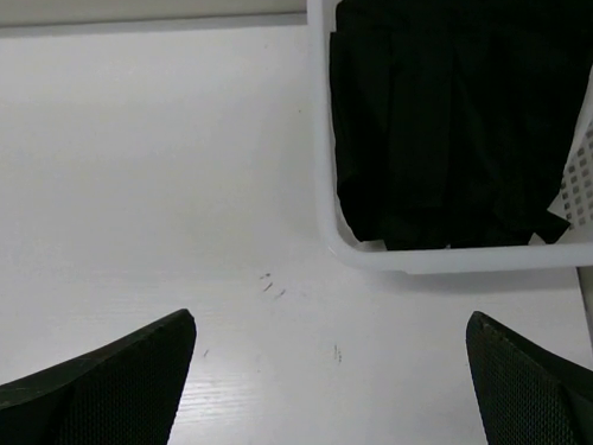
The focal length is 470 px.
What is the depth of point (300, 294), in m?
0.433
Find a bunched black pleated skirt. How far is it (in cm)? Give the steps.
Position in the image: (456, 112)
Edges: (332, 115), (578, 115)
Span in the image = 578 − 332 = 246 px
Physical span ≈ 21.8 cm
Distance from the camera = focal length × physical span / span in the image = 470 × 21.8 / 246 = 41.7 cm
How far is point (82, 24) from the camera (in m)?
0.524
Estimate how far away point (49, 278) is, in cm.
43.3
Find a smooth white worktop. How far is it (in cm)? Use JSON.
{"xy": [136, 158], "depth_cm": 47.1}
